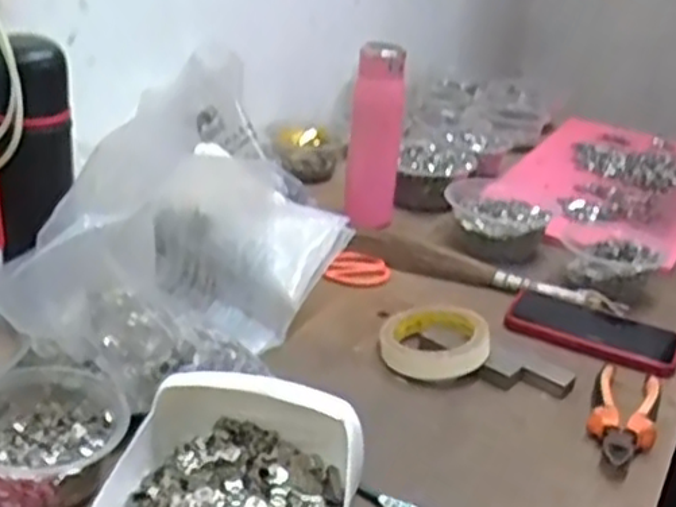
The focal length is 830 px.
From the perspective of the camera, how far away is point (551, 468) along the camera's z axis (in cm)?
63.8

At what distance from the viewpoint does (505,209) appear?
1.01m

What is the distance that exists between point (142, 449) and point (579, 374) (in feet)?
1.32

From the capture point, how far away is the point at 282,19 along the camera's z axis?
119.8 cm

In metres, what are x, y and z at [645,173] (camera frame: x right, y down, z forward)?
(0.480, -0.125, 1.292)

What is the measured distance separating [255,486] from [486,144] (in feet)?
2.49

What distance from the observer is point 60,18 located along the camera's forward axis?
0.82 metres

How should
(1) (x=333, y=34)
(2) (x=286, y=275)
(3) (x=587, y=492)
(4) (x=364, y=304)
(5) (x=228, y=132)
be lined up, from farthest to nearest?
(1) (x=333, y=34), (5) (x=228, y=132), (4) (x=364, y=304), (2) (x=286, y=275), (3) (x=587, y=492)

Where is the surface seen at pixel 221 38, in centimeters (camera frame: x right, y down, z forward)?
(-14.5, -27.0, 104.5)

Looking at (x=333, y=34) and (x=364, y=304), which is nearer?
(x=364, y=304)

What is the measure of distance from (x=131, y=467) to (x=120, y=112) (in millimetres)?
470

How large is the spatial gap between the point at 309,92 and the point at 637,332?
0.63 metres

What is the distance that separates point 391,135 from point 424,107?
37.2 cm

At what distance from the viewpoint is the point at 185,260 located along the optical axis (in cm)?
82.0

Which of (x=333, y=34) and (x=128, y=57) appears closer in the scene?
(x=128, y=57)

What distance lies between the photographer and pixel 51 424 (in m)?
0.60

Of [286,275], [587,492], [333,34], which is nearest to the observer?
[587,492]

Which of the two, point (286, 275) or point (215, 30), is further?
point (215, 30)

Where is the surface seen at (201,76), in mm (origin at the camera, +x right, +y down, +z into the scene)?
(-165, -215, 1010)

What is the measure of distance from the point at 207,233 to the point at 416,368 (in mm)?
237

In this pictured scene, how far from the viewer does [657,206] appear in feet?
3.95

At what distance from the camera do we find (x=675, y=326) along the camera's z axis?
0.86 metres

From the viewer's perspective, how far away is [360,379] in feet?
2.44
